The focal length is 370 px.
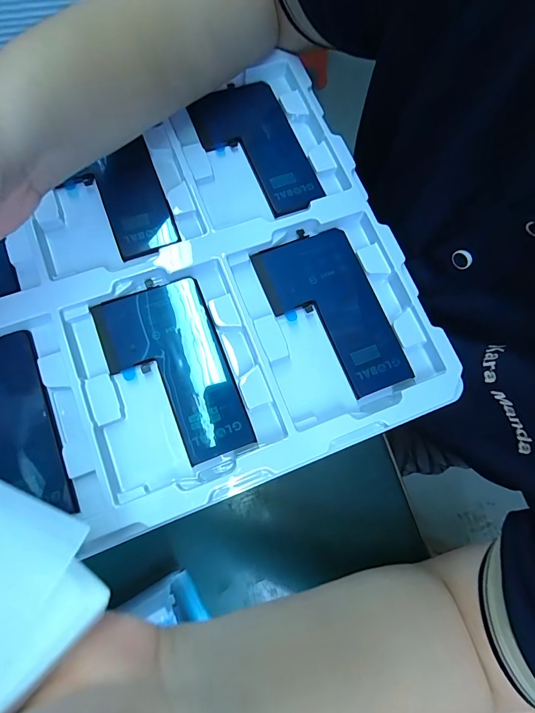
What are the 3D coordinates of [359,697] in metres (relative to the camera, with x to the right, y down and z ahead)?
(0.043, 0.160, 0.175)

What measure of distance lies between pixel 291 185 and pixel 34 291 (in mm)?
176

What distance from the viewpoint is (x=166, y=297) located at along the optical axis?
9.05 inches

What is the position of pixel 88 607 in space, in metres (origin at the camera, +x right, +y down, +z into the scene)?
(-0.061, 0.085, 0.127)

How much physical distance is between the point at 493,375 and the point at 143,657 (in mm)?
208

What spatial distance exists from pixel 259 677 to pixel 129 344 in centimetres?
17.2

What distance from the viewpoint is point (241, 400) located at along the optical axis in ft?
0.724

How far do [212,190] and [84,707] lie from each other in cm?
25.9

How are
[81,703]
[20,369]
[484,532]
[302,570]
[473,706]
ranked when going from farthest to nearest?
[484,532], [302,570], [20,369], [473,706], [81,703]

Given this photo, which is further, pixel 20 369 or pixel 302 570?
pixel 302 570

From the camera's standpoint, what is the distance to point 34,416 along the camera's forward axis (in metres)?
0.280

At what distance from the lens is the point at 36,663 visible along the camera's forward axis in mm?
115

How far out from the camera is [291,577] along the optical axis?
0.305m

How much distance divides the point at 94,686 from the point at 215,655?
0.047 metres

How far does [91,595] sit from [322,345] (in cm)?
16.8

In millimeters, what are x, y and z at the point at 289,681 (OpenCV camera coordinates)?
(9, 134, 154)

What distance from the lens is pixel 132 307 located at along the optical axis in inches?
8.96

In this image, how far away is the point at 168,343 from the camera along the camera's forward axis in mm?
223

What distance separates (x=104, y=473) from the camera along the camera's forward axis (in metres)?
0.202

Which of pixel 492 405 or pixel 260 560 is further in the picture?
pixel 260 560

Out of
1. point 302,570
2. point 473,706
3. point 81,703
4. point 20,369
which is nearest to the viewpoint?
point 81,703

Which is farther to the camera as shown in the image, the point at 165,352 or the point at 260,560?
the point at 260,560

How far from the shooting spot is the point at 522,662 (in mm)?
191
